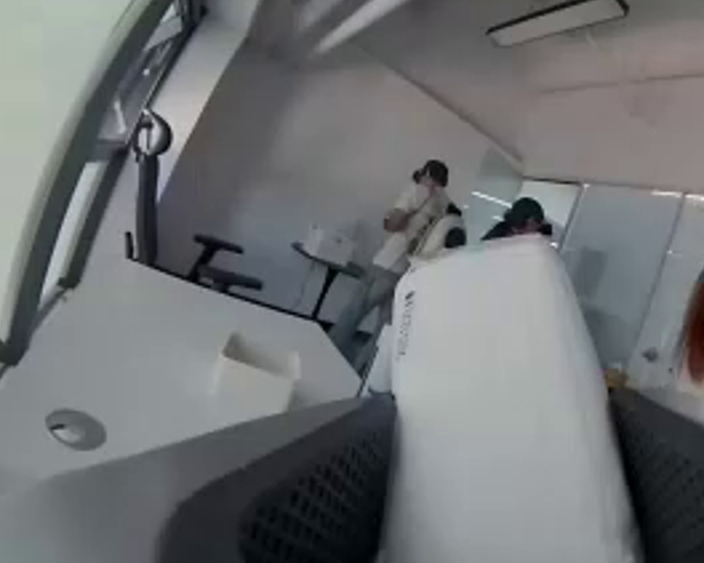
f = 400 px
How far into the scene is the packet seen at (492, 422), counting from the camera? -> 0.10 metres.
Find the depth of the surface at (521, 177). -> 4.40 metres.
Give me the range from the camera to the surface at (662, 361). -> 2.37 metres.
